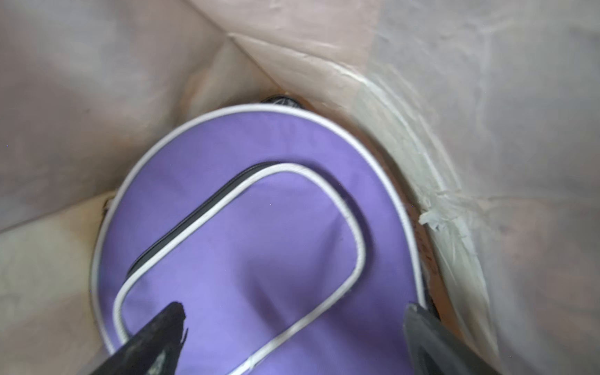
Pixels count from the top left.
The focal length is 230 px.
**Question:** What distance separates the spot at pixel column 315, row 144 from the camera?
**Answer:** 13.3 centimetres

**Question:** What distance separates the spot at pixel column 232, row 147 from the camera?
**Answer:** 14.5 centimetres

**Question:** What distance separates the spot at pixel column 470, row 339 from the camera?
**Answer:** 17.8 centimetres

